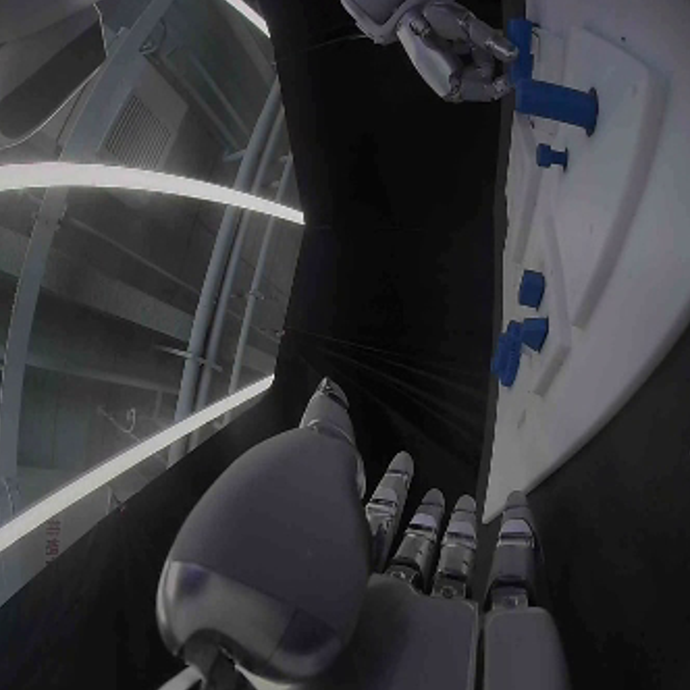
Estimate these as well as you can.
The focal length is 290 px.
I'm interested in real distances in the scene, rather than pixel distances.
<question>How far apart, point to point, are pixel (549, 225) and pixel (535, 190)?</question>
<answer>7.5 centimeters</answer>
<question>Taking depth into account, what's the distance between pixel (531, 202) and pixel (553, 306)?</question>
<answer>14.0 centimeters</answer>
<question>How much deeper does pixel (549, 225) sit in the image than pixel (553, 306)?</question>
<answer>2.9 centimeters</answer>
